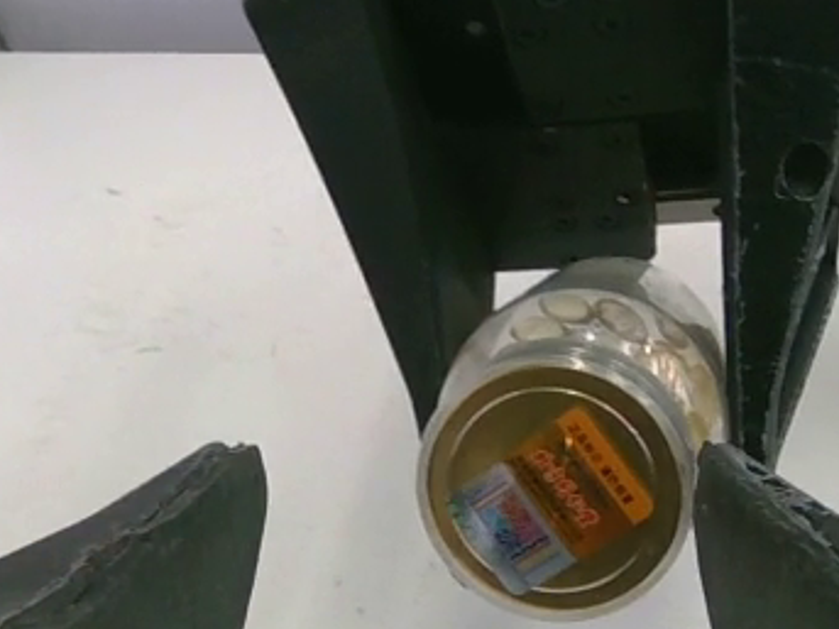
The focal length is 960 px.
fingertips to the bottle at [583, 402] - 1.0 in
